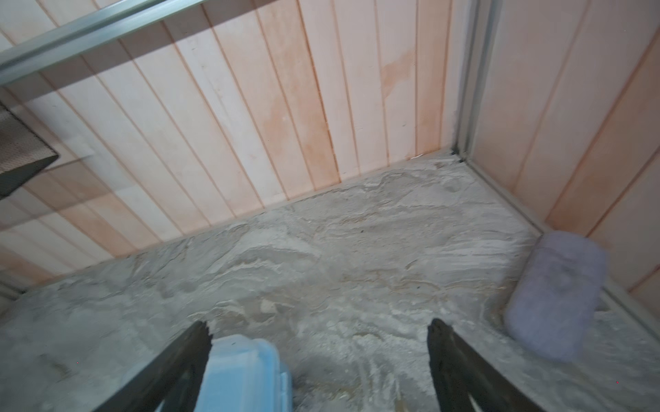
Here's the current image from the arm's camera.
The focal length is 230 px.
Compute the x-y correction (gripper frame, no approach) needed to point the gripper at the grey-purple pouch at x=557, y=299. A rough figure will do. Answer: Right by 27 centimeters, then down by 11 centimeters.
